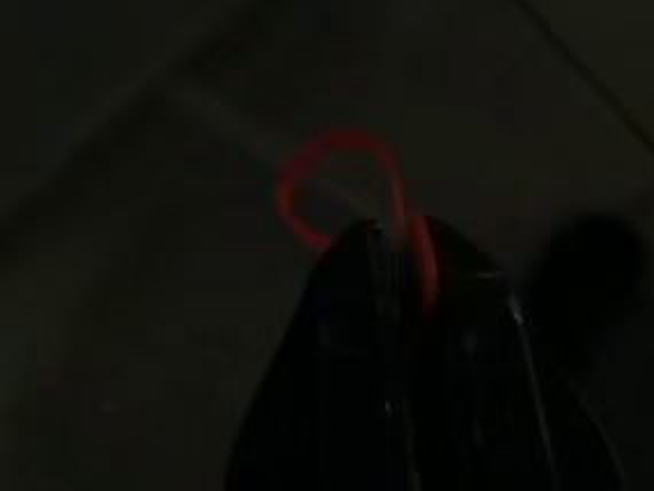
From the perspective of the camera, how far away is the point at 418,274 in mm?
104

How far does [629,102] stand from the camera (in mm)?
617

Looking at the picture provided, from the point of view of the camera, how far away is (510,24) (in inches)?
24.34

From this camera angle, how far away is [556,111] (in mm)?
621

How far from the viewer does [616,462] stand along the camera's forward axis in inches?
3.02

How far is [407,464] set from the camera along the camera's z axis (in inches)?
2.87

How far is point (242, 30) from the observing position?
0.59 m

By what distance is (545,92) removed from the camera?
62.1cm
